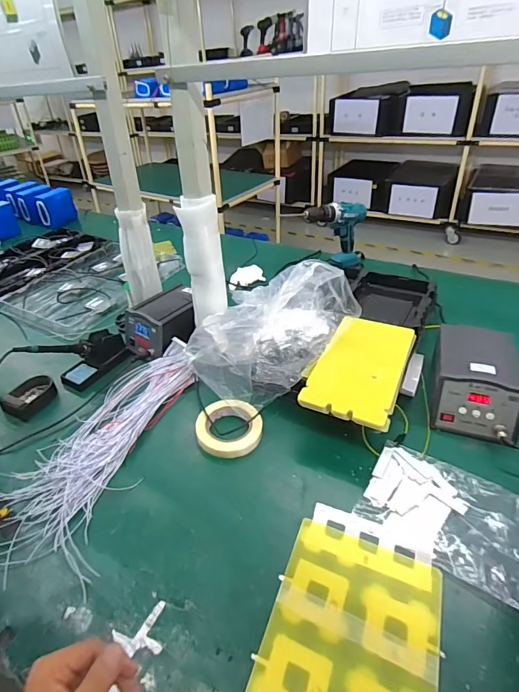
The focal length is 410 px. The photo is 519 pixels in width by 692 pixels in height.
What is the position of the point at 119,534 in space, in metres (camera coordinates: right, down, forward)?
(-0.204, 0.268, 0.588)

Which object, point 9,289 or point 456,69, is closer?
point 9,289

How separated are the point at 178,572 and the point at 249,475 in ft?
0.588

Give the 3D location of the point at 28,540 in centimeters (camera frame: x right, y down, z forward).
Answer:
(-32.8, 27.3, 56.9)

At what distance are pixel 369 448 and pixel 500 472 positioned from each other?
19.3 centimetres

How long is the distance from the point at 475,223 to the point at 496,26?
235.7 cm

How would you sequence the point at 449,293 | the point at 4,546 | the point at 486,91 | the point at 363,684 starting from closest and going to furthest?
the point at 363,684 < the point at 4,546 < the point at 449,293 < the point at 486,91

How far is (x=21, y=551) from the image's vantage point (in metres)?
0.559

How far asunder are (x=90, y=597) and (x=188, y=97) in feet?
2.383

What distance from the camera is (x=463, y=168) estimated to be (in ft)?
7.869

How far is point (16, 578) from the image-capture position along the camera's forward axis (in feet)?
1.744

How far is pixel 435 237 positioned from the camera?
265.0 centimetres

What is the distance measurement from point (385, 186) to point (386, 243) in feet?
1.202

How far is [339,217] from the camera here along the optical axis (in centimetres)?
107.0

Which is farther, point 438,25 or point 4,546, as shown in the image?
point 4,546

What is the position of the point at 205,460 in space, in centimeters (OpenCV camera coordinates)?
(-9.5, 19.2, 70.1)

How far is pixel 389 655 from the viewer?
0.372 m

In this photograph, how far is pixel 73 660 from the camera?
0.352 meters

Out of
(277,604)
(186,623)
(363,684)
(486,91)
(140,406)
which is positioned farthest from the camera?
(486,91)

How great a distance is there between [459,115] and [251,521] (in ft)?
8.210

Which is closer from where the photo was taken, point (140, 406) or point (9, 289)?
point (140, 406)

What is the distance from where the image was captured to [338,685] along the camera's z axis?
35.6cm

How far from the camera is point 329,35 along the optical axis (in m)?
0.473
